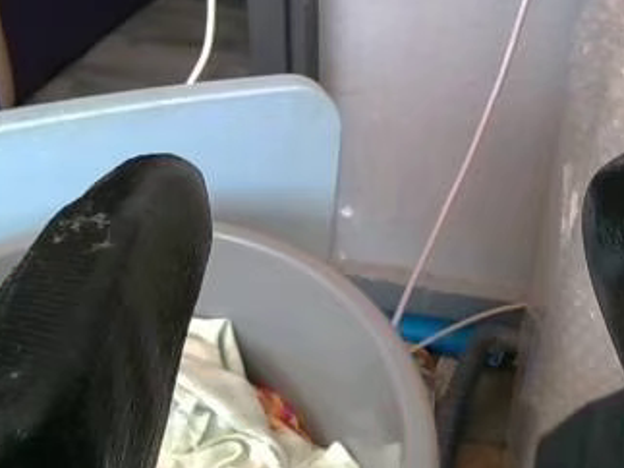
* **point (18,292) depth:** 2.7 inches.
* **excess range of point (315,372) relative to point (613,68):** 4.0 inches.
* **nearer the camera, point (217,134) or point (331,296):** Point (331,296).
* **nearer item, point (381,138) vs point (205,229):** Point (205,229).
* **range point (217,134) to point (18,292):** 18.8 inches.
